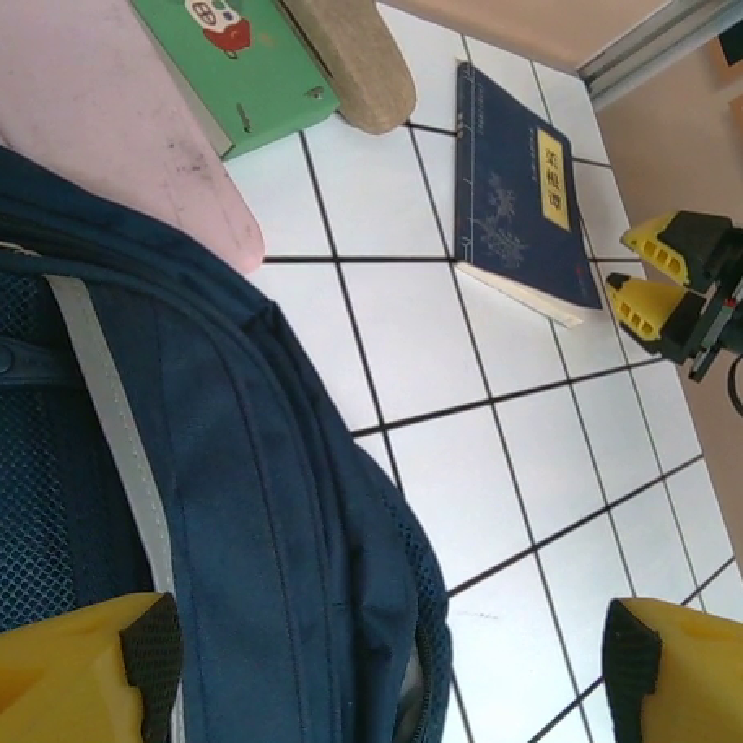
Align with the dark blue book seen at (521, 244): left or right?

Right.

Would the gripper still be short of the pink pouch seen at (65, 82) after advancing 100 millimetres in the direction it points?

Yes.

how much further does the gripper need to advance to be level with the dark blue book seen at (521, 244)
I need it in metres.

0.415 metres.

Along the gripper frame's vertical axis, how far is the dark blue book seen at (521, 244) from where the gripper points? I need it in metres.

Down 0.042 metres.

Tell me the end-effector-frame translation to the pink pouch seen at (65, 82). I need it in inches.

Left 5.1 inches / up 2.8 inches / forward 8.5 inches.

